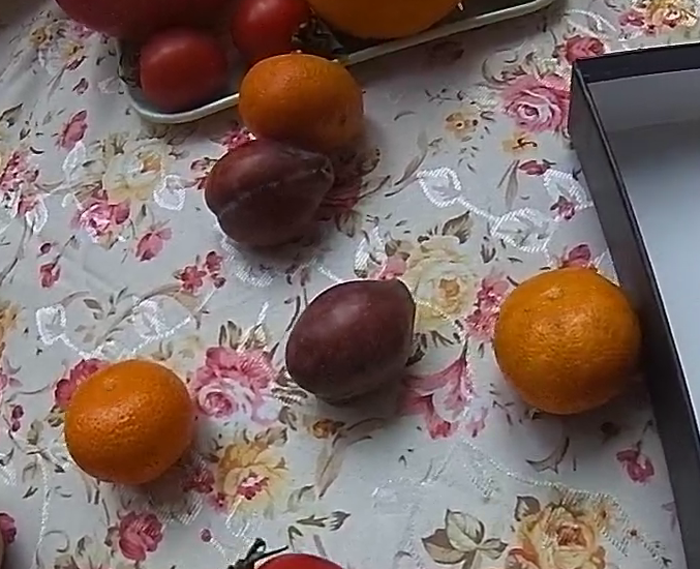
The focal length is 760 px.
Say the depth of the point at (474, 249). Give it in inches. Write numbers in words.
ten inches
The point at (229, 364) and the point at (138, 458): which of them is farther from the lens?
the point at (229, 364)
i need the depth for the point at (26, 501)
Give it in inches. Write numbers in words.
nine inches
